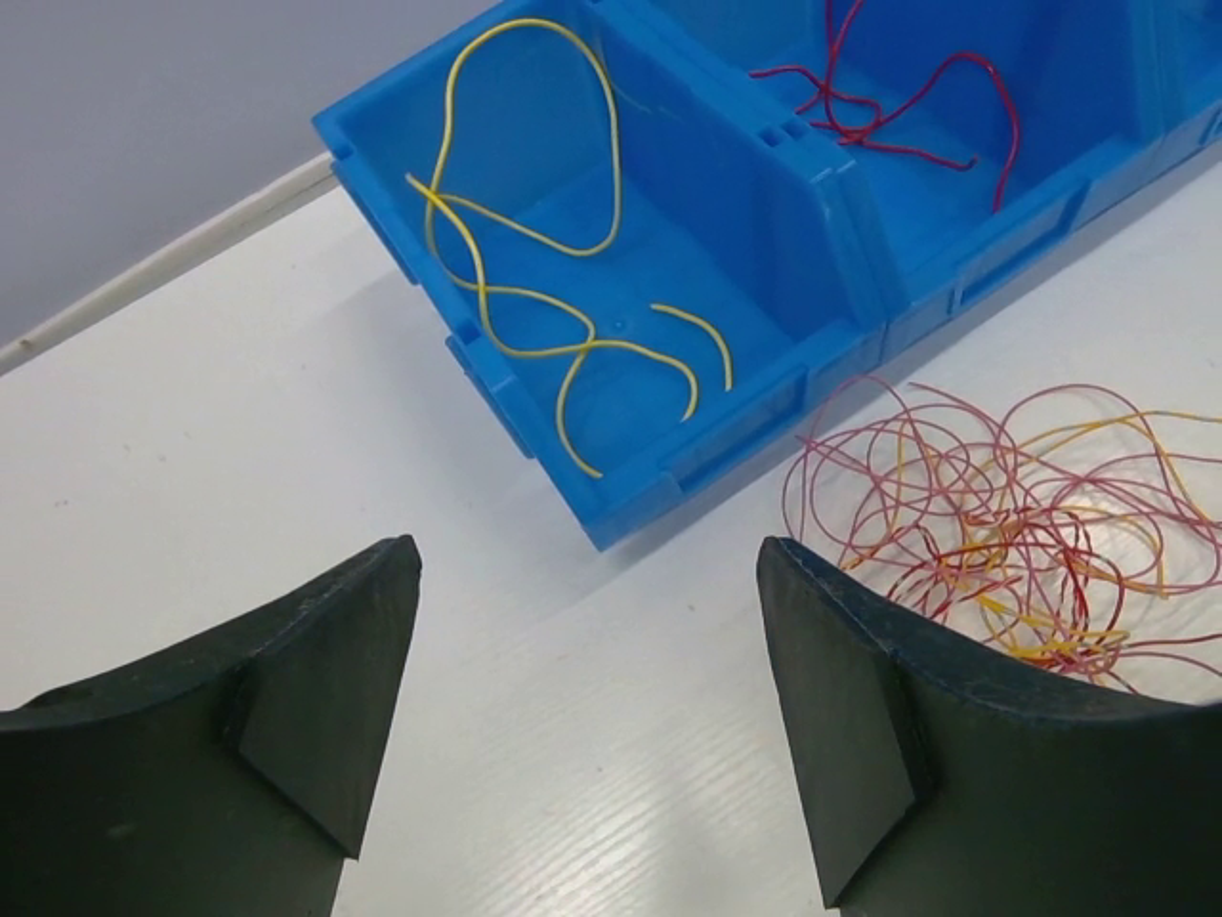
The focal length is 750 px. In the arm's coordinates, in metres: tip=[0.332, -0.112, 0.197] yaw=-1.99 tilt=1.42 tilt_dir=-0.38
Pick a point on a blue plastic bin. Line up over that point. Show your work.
Blue plastic bin: at (825, 253)
Going straight down, the gripper lands at: (700, 727)
Error right in the picture ≈ 0.070 m
Error up in the picture ≈ 0.159 m
Picture right, in the arm's axes = (cos(yaw), sin(yaw)) = (cos(-1.99), sin(-1.99)) = (-0.407, -0.913)
Picture up, in the arm's axes = (-sin(yaw), cos(yaw)) = (0.913, -0.407)
Move = error right × picture right + error up × picture up = 0.070 × (-0.407, -0.913) + 0.159 × (0.913, -0.407) = (0.117, -0.129) m
Goal = tip + move = (0.332, -0.112) + (0.117, -0.129) = (0.449, -0.241) m
Length of the move = √(0.117² + (-0.129)²) = 0.174 m
Lined up already (within 0.02 m)? 0.174 ≥ 0.02, so no
